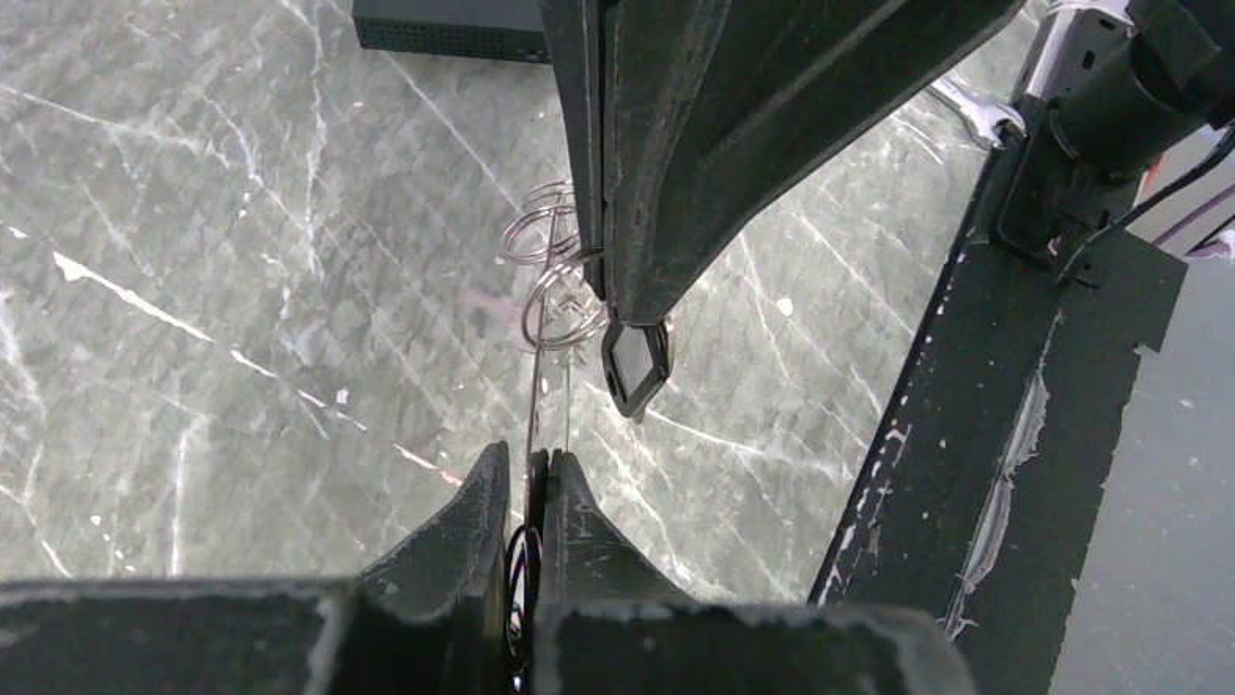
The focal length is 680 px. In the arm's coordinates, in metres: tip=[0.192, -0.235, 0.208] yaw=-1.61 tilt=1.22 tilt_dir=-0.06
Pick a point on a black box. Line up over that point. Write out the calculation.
Black box: at (491, 30)
Where the gripper would land: (528, 547)
Gap right in the image ≈ -0.032 m
Gap up in the image ≈ 0.288 m
Image right, in the arm's axes = (cos(yaw), sin(yaw)) = (cos(-1.61), sin(-1.61)) = (-0.039, -0.999)
Image up, in the arm's axes = (-sin(yaw), cos(yaw)) = (0.999, -0.039)
Move = gap right × image right + gap up × image up = -0.032 × (-0.039, -0.999) + 0.288 × (0.999, -0.039) = (0.289, 0.021) m
New position = tip + move = (0.192, -0.235) + (0.289, 0.021) = (0.481, -0.214) m
Length of the move = √(0.289² + 0.021²) = 0.290 m
Lined up before the move (within 0.02 m)? 0.290 ≥ 0.02, so no
